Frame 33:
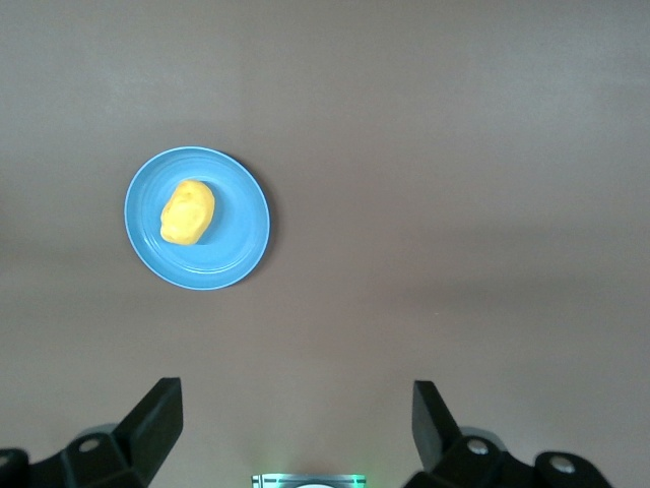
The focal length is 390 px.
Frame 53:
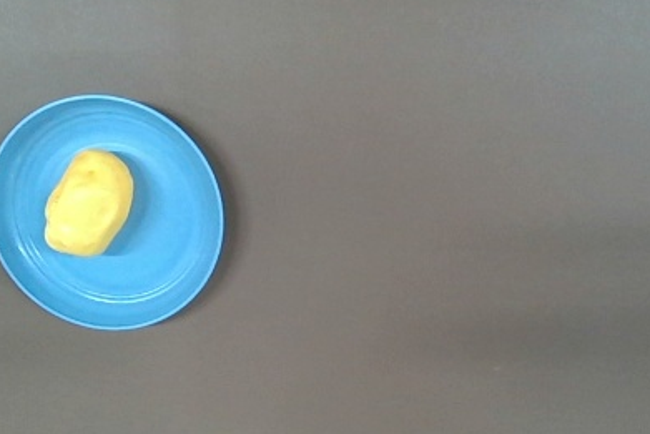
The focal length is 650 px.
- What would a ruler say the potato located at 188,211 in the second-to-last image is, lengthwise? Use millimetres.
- Probably 88 millimeters.
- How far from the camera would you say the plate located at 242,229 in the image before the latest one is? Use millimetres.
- Looks like 547 millimeters.
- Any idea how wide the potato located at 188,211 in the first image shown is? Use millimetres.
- About 57 millimeters across.
